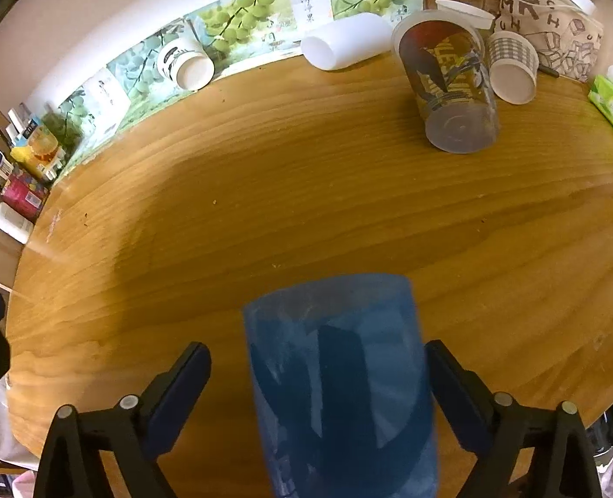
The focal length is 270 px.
What's the camera depth reading for the spot at column 298, row 86? (Unit: millimetres) No need to be exact. ~242 millimetres
What's the camera depth reading for the spot at column 293, row 409? (Unit: millimetres) No need to be exact. ~74 millimetres
What's the camera depth reading for the spot at column 501, row 94? (Unit: millimetres) No need to be exact. ~190 millimetres
What's the camera depth reading for the spot at column 249, row 93? (Unit: millimetres) No need to be exact. ~254 millimetres
What's the camera depth reading for the spot at column 346, row 148? (Unit: millimetres) No need to be exact. ~188 millimetres
What's the camera depth reading for the spot at column 458, row 105? (Unit: millimetres) No need to be exact. ~133 millimetres
I need to know if the spot at column 430, row 102 is closer than 400 millimetres to the camera. Answer yes or no. yes
Report the point-to-point distance between the spot at column 249, row 93 and the spot at column 501, row 94. (Unit: millimetres) No need to be exact. ~273 millimetres
